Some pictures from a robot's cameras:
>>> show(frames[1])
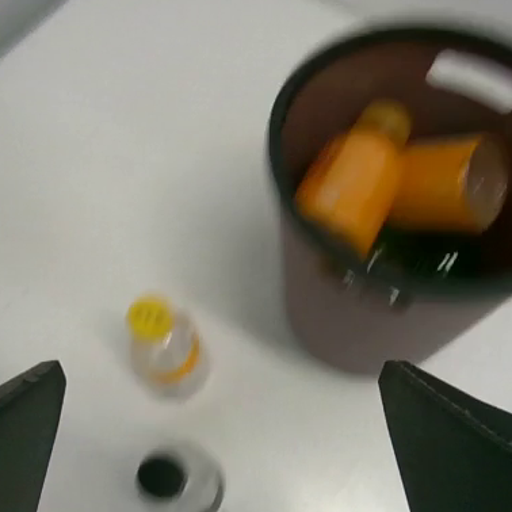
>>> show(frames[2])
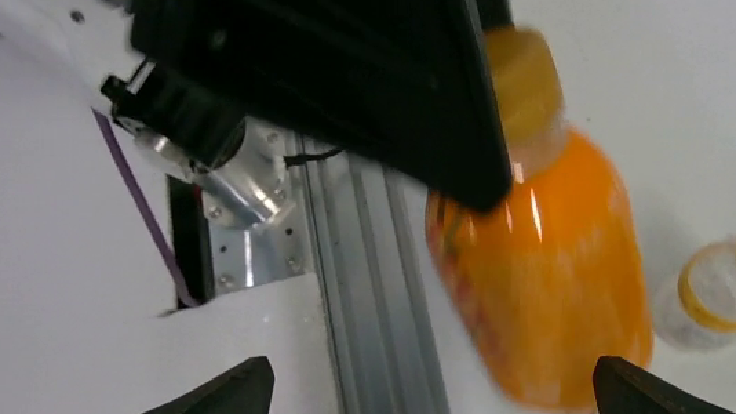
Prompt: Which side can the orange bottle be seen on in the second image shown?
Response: right

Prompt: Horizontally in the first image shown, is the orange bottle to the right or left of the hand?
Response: right

